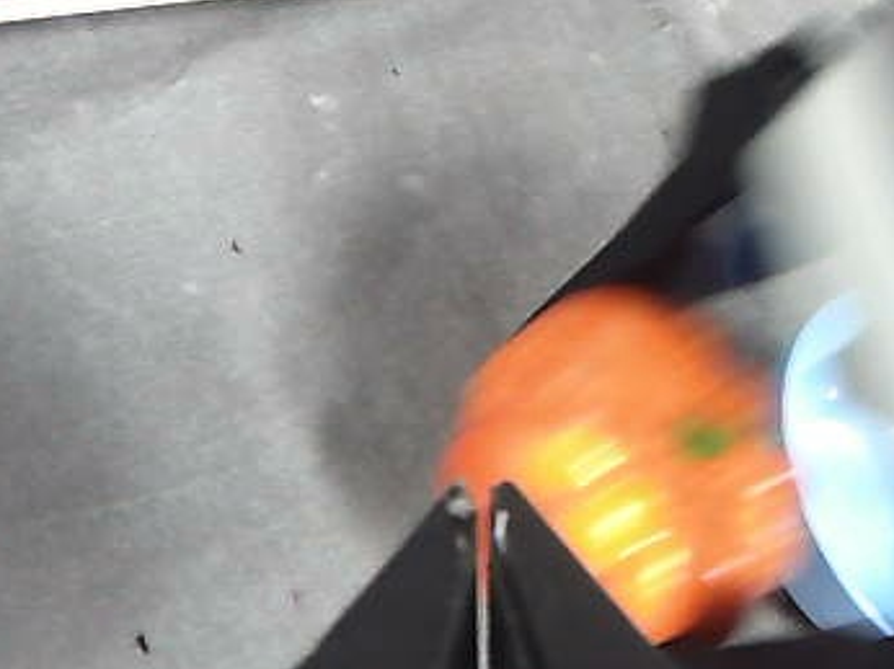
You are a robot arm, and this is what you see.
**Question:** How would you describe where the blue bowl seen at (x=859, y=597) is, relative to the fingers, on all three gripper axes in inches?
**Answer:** right by 4.3 inches, down by 5.8 inches, forward by 7.1 inches

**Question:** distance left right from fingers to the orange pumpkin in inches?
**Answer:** right by 0.9 inches

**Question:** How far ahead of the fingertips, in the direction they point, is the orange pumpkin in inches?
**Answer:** 3.5 inches

